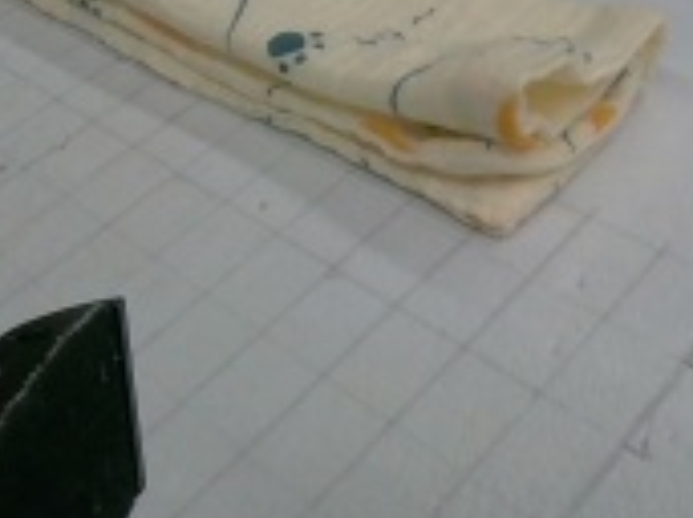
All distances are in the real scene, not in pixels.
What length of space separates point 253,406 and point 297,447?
1.5 cm

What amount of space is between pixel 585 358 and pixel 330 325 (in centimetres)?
5.6

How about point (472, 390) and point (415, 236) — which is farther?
point (415, 236)

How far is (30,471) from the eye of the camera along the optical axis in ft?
0.26

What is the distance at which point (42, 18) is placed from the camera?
0.31 metres

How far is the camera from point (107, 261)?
221 millimetres

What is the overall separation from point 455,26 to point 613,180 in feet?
0.19

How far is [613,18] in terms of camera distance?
0.723ft

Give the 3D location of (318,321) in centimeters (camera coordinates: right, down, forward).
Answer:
(-0.6, 1.4, 19.7)

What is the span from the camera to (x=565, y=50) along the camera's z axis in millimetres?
193

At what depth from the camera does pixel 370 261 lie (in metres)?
0.21

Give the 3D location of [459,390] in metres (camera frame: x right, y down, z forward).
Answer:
(0.023, 0.027, 0.179)

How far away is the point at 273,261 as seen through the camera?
21.1 centimetres

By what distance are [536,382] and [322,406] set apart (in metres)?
0.04

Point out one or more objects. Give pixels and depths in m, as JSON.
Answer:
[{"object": "cloth", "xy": [289, 18], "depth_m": 0.238}]

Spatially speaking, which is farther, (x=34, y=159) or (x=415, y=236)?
(x=34, y=159)

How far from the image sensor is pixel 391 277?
0.663 ft

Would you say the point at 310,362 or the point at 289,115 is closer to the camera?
the point at 310,362
